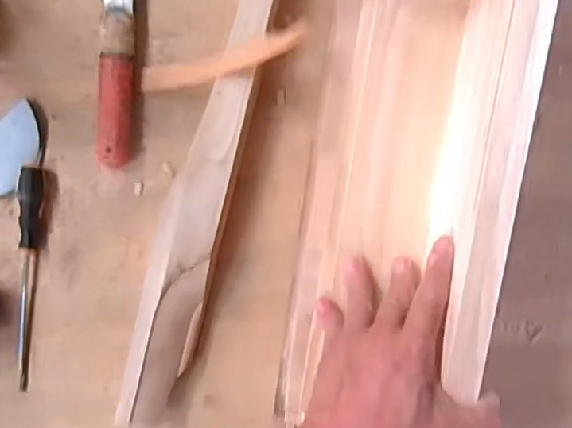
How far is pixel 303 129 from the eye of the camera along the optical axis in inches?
21.67

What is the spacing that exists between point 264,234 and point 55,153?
225mm

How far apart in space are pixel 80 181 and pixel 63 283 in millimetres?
107

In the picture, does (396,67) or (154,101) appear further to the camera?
(154,101)

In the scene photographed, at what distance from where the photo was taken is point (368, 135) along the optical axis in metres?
0.462

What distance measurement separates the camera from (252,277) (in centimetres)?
55.9

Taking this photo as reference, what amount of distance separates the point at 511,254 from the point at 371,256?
163mm

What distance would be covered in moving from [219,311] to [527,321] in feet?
0.971

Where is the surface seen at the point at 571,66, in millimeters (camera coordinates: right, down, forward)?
(253, -127, 546)

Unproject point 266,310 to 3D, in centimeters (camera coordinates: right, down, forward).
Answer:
(-2.1, 9.9, 55.7)

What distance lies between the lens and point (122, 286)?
1.877ft

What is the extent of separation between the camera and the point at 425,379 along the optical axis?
0.351 m

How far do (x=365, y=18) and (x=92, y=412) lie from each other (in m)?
0.447

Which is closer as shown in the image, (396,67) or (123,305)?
(396,67)

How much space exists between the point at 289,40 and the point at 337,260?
184mm

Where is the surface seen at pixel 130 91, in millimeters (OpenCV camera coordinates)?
(-151, -113, 559)

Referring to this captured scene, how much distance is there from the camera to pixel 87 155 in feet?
1.863

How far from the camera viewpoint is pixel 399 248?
1.504ft

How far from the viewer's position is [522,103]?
0.366 m

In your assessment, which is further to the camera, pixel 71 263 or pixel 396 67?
pixel 71 263

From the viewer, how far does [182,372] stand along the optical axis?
54.9 centimetres
